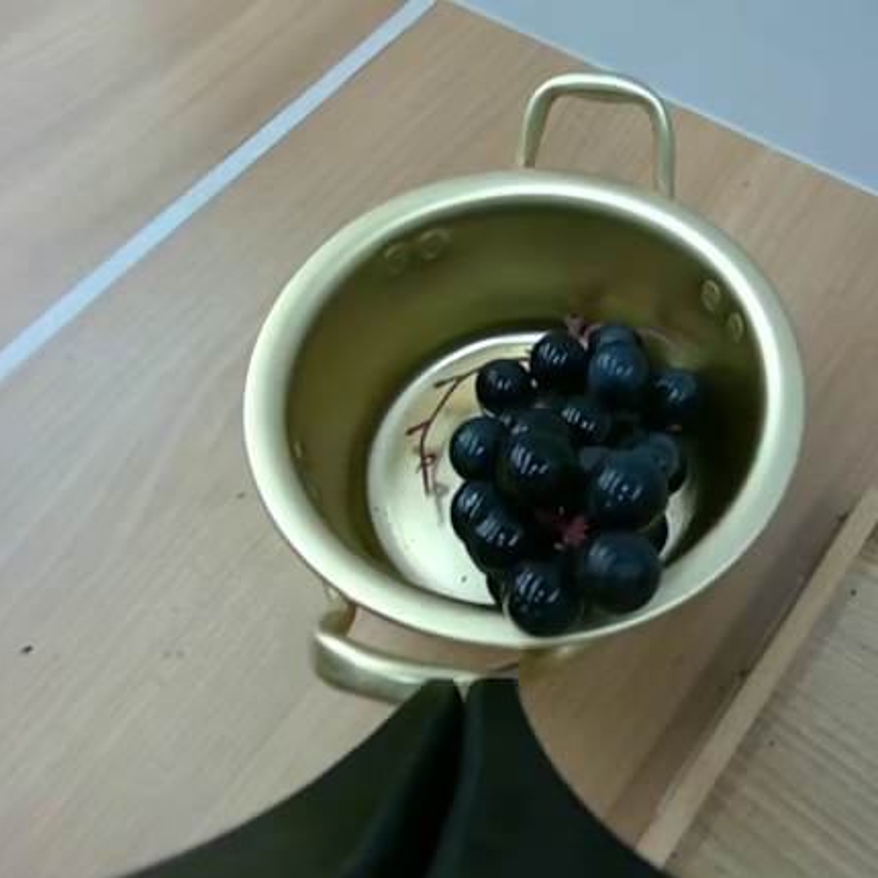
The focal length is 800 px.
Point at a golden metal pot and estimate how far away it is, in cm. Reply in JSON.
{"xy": [444, 280], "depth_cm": 29.2}
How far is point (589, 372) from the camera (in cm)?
25.7
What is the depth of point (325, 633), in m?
0.184
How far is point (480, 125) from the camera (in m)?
0.383
